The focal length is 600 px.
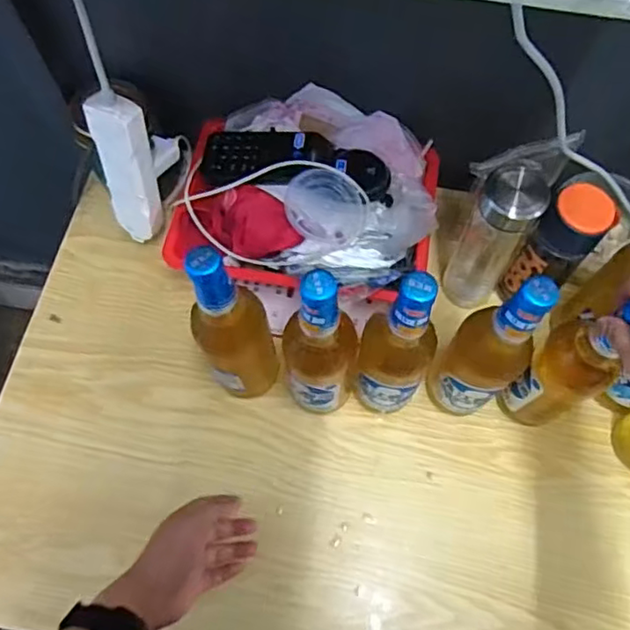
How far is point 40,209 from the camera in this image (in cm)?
136.5

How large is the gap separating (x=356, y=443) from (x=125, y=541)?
265 mm

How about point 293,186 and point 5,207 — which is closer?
point 293,186

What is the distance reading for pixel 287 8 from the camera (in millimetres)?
686

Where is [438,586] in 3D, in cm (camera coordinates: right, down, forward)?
(13.0, 28.3, 63.7)

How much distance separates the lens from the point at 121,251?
2.522ft

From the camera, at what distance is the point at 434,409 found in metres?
0.695

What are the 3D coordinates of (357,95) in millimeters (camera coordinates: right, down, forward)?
(54, -279, 743)

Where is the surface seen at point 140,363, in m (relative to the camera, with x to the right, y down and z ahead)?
(-0.206, 0.057, 0.723)

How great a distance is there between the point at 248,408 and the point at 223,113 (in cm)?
36.5

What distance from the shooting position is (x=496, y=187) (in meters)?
0.565

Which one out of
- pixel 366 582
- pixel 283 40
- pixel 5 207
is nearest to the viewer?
pixel 366 582

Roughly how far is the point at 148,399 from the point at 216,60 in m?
0.408

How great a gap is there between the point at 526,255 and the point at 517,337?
0.193 metres

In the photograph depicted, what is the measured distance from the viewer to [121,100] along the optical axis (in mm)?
594

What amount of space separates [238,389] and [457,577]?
0.304 m

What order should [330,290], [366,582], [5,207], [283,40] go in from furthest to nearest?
[5,207] > [283,40] > [366,582] > [330,290]

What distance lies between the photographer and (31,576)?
64.2 cm

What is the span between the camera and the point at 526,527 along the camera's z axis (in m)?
0.647

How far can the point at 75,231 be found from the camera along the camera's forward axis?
0.790 metres

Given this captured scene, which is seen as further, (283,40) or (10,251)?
(10,251)

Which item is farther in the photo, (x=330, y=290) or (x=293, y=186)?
(x=293, y=186)

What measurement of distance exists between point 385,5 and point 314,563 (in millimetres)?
632
